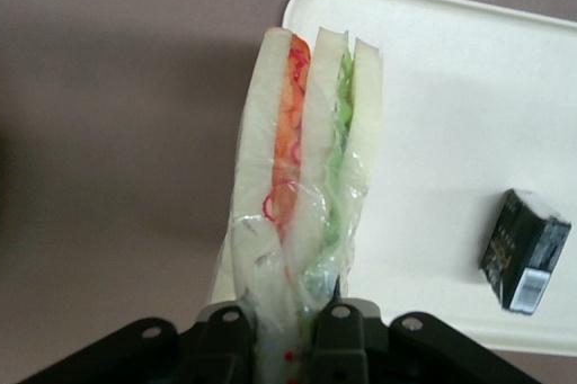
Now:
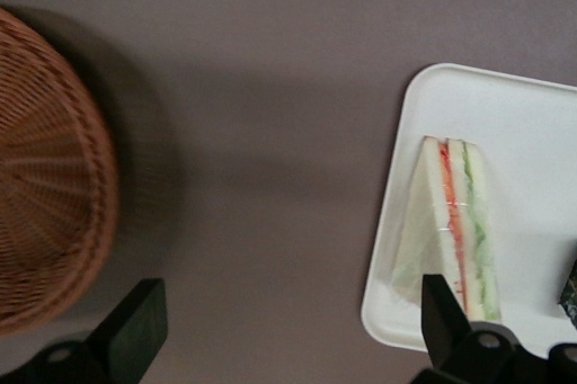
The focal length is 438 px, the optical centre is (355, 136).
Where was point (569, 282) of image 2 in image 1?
[491, 243]
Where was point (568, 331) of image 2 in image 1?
[488, 299]
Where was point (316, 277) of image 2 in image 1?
[190, 252]
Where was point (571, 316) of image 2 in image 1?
[492, 283]
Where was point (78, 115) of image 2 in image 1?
out of view
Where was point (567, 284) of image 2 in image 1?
[489, 246]
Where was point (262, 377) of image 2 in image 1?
hidden
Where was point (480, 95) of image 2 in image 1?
[381, 18]
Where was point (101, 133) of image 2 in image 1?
out of view
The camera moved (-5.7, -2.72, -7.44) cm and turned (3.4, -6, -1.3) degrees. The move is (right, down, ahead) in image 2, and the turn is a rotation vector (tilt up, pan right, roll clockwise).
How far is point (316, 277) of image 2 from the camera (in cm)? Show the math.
In image 1: (190, 252)
Lens distortion: small
With the camera's turn undone = (190, 252) rotated by (-3.4, 6, 1.3) degrees = (235, 273)
Disparity in x = 235 − 316 = -81 px
Pixels from centre = 235 − 355 = -120 px
Depth = (focal length × move right − pixels from centre × move ahead) ÷ disparity = (438 × (-5.7) − (-120) × (-7.44)) ÷ (-81) = (-2496.6 − 892.8) ÷ (-81) = -3389.4 ÷ (-81) = 41.8 cm
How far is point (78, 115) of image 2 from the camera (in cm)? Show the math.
In image 1: out of view, so can't triangulate
Estimated depth ≈ 32.9 cm
